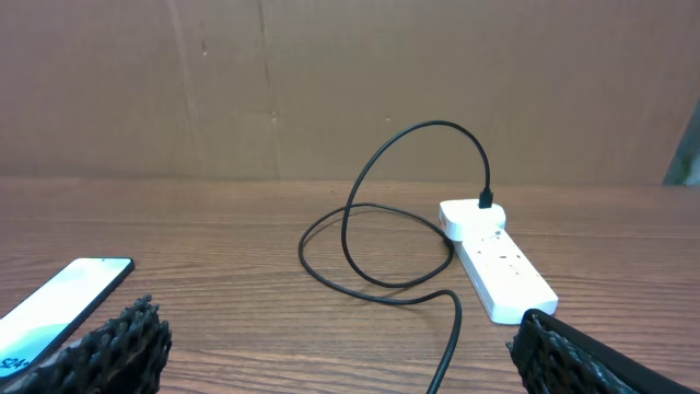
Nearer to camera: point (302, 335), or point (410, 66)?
point (302, 335)
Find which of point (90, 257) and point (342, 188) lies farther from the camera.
point (342, 188)
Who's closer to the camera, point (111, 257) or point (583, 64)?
point (111, 257)
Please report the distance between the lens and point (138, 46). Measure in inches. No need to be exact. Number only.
22
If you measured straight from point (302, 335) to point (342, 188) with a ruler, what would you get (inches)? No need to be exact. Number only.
13
